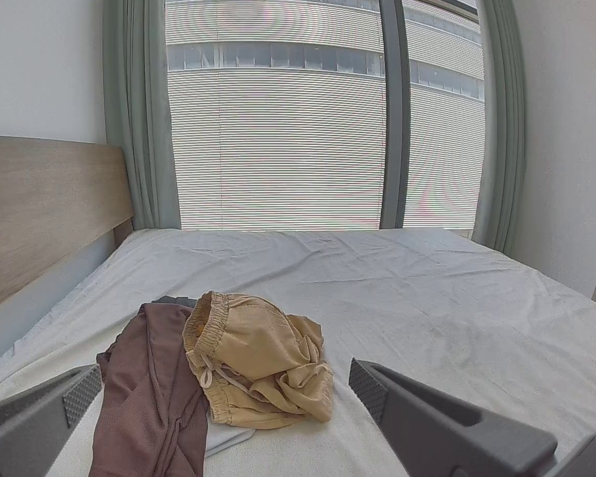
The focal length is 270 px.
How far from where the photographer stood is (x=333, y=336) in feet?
2.062

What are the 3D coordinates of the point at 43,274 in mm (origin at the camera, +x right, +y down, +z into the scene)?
(-705, 110, 525)

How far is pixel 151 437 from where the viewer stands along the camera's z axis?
264 mm

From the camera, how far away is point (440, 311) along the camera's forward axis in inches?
29.95

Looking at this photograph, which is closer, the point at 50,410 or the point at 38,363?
the point at 50,410

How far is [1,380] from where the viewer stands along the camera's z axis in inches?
9.93

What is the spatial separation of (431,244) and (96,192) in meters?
1.620

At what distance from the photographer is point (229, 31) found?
4.190 ft

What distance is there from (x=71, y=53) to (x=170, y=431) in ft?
4.375

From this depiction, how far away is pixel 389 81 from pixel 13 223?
199.8 centimetres

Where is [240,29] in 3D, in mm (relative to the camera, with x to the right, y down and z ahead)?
(-259, -1228, 1291)

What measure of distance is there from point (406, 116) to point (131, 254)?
1.709m

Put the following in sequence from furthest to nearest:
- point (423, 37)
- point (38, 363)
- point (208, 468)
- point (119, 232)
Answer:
point (423, 37) → point (119, 232) → point (38, 363) → point (208, 468)

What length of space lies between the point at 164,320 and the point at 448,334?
689 millimetres

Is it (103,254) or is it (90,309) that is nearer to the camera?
(90,309)

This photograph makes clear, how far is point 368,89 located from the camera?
1593mm

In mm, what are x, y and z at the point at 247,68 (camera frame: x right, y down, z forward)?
(-241, -977, 1360)

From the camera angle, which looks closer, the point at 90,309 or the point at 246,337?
the point at 246,337

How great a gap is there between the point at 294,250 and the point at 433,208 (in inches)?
45.88

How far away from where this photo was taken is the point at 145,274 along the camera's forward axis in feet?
2.638

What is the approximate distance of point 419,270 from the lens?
105.9 cm

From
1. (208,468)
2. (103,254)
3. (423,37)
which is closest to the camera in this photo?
(208,468)

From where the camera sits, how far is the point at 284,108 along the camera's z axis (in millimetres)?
1475
